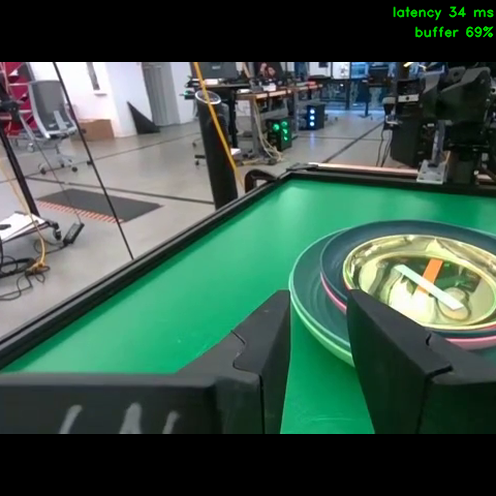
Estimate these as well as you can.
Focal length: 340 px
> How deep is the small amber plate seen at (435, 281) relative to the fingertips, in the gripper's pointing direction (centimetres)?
20.2
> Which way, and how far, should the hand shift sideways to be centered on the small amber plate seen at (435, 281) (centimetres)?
right 13.4
